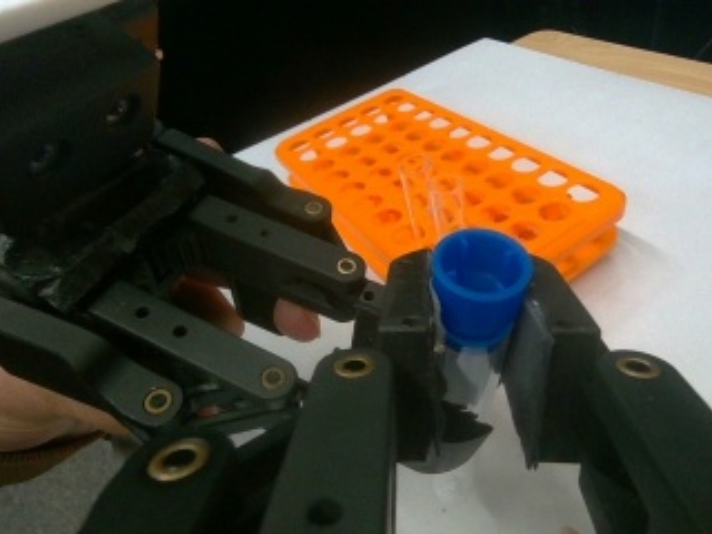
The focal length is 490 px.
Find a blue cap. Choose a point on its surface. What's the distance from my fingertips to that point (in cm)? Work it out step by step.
Where the fingertips would meet: pixel (457, 294), depth ≈ 11.2 cm
Blue cap: pixel (483, 268), depth ≈ 10.3 cm
Forward = object depth − fingertip depth = 10.3 − 11.2 = -0.9 cm
Right of the fingertips ≈ 0.5 cm
Down from the fingertips ≈ -0.6 cm
Distance = √(forward² + right² + down²) = √((-0.9)² + 0.5² + (-0.6)²) = 1.2 cm
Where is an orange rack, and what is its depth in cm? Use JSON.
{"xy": [530, 196], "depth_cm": 28.3}
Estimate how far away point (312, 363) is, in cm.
27.9
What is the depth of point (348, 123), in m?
0.40
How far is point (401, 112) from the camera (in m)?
0.39
